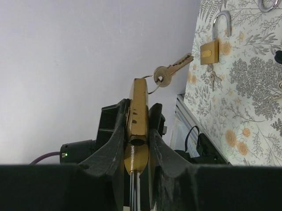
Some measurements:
How far from the camera would you say the point at [145, 154] is, in inches?
5.1 inches.

The key located at [171, 70] or the point at [18, 67], farther from camera?
The point at [18, 67].

Okay, how far behind the point at [233, 26] does the point at [23, 143] sit, in inches?
11.9 inches.

Let me know the depth of the point at [151, 125]. Measure in inches.
5.6 inches.

